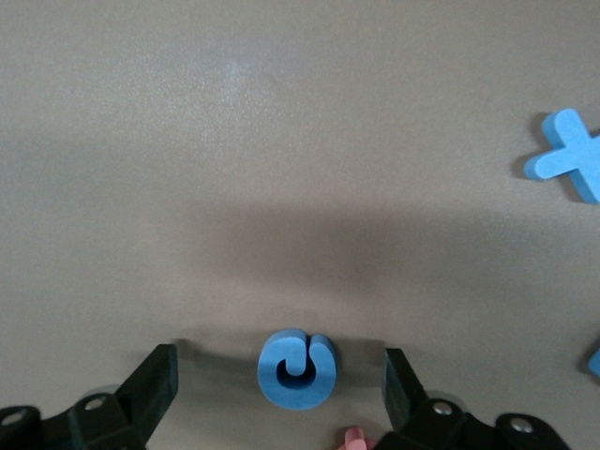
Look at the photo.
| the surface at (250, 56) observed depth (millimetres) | 135 |
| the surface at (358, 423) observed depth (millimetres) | 155 |
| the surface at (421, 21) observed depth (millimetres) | 132 |
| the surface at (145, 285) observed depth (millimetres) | 148 |
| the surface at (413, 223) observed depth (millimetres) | 142 |
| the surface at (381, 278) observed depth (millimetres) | 145 |
